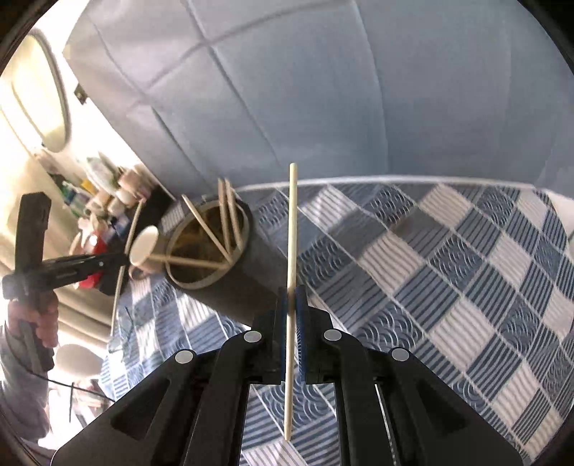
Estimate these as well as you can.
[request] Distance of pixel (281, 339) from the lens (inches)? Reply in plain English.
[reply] I'd say 3 inches.
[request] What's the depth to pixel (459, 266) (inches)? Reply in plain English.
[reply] Looks like 9 inches.
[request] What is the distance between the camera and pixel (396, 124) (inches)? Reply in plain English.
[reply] Estimated at 10 inches.
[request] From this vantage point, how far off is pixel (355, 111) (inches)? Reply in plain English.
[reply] Its depth is about 10 inches.
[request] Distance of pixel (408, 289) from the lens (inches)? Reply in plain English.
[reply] Roughly 10 inches.
